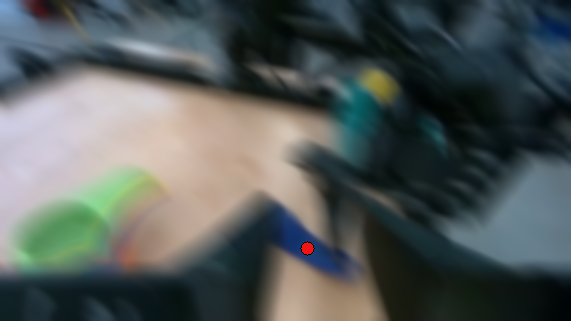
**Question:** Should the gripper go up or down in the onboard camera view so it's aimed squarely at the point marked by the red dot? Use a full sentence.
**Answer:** For pointing at the point marked by the red dot, the required shift in the wrist image is down.

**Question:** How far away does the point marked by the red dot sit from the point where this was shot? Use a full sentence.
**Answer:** The distance between the lens and the point marked by the red dot is 32.9 cm.

